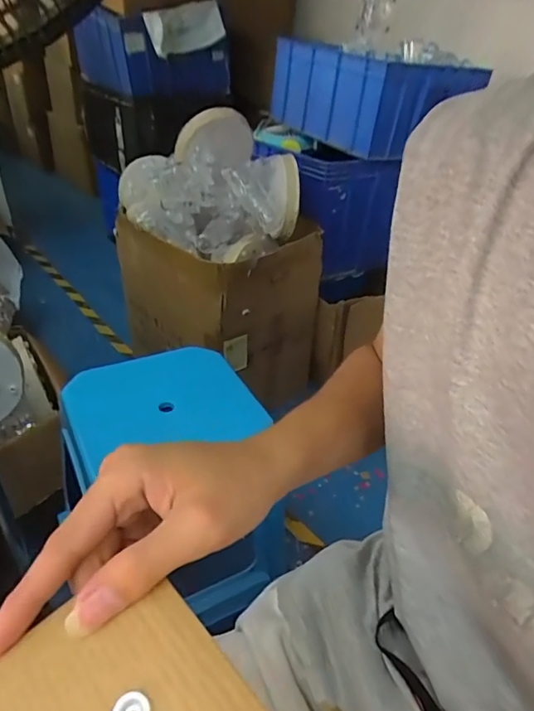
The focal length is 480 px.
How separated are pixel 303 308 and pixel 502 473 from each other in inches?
42.95

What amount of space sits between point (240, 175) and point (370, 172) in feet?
1.187

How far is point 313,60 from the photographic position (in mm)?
1251

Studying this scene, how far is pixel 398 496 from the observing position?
327 millimetres

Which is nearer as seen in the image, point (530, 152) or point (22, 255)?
point (530, 152)

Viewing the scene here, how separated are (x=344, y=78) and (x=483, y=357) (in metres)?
1.195

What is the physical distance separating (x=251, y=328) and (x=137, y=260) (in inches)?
15.34

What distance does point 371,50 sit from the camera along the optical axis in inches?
52.90

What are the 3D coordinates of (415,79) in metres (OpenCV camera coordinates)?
(0.358, -0.662, 1.160)

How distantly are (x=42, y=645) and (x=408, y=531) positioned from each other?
0.761 feet

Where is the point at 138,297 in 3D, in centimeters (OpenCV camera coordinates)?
(-38.4, -17.5, 144.8)

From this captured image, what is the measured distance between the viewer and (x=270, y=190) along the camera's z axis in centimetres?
118.5

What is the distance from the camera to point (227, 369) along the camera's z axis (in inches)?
33.11

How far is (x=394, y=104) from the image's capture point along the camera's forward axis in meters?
1.158

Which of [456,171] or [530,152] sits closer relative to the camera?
[530,152]

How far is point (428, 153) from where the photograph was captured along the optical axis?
0.246 m

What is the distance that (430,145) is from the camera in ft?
0.809

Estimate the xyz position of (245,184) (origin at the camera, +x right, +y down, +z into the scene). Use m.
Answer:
(-0.052, -0.420, 1.184)

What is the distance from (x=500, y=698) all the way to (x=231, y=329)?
0.980m

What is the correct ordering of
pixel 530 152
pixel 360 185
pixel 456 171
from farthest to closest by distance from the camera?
pixel 360 185 > pixel 456 171 > pixel 530 152

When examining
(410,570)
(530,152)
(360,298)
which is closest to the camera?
(530,152)

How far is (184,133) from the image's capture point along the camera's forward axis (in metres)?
1.122

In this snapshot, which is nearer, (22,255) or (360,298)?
(360,298)
